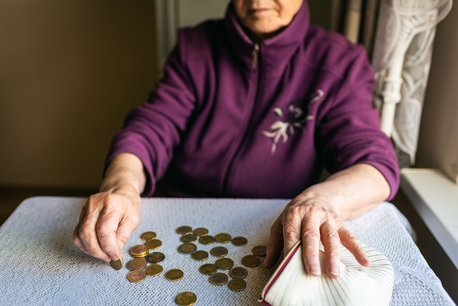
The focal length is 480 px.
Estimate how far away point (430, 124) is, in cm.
112.6
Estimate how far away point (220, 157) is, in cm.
104.2
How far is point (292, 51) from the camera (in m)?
1.039
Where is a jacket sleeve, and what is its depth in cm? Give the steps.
Location: (355, 127)
Edges: (350, 62), (387, 199)
Apparent span = √((387 - 350)² + (199 - 62)²) = 142 px
Real span ≈ 29.0 cm
Depth = focal length · real span / apparent span = 480 · 29.0 / 142 = 98.0 cm
